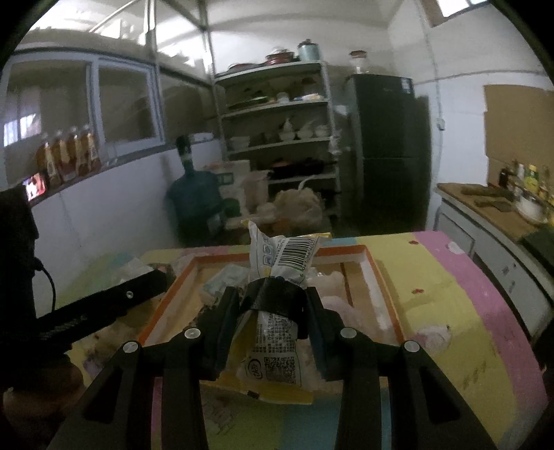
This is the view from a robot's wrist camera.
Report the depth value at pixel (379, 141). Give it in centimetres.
145.4
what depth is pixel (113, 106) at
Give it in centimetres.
65.3
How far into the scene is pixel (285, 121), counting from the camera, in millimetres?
1768
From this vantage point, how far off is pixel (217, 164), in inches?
49.7
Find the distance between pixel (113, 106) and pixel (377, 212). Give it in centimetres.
205.8
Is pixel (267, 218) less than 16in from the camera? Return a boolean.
False
